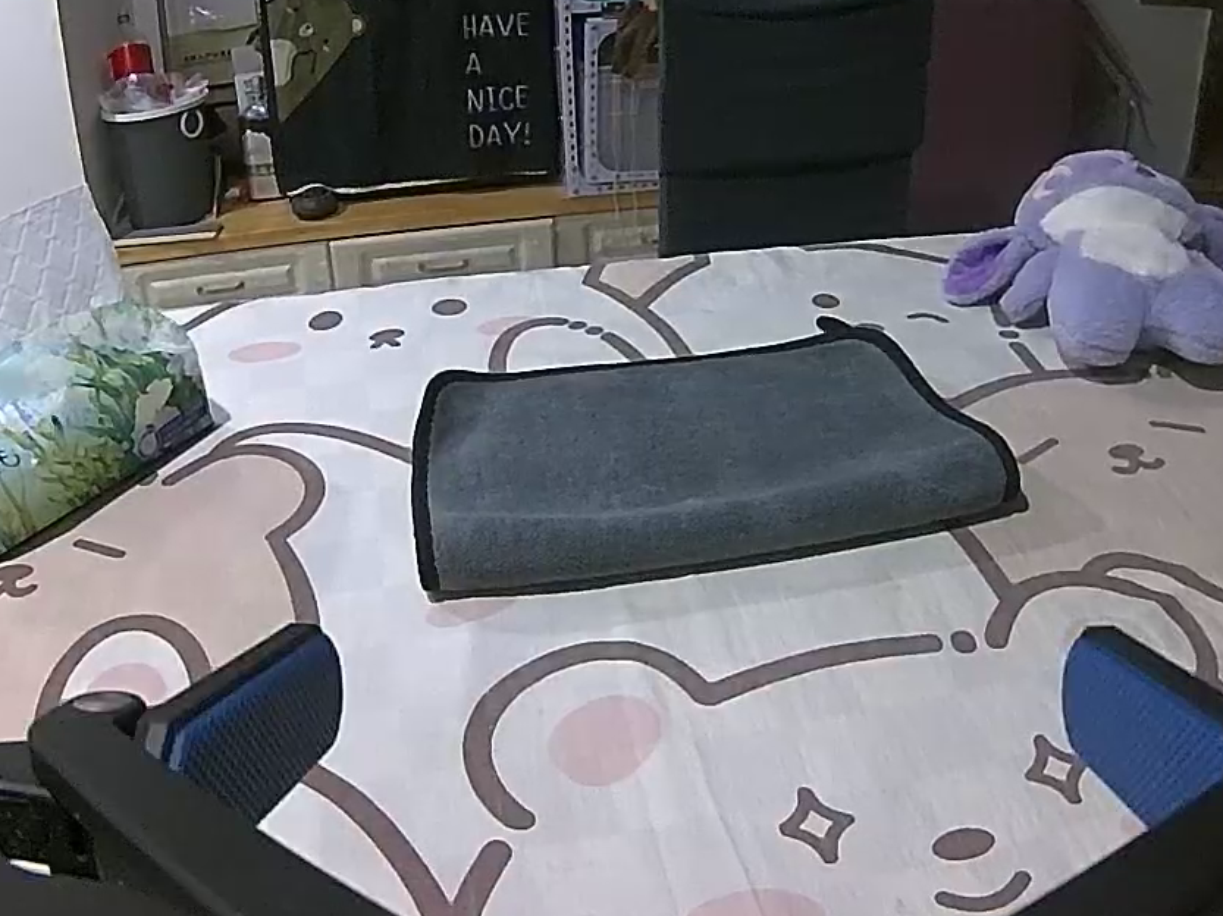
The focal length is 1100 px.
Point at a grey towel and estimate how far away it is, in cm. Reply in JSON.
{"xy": [706, 470], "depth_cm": 57.3}
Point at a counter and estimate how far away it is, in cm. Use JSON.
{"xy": [795, 778], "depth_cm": 41.1}
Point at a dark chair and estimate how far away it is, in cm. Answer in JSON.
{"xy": [795, 110], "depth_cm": 143.9}
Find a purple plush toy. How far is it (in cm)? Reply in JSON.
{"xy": [1125, 264], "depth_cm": 68.9}
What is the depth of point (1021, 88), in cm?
217.4
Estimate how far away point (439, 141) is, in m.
2.292
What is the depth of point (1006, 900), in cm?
35.8
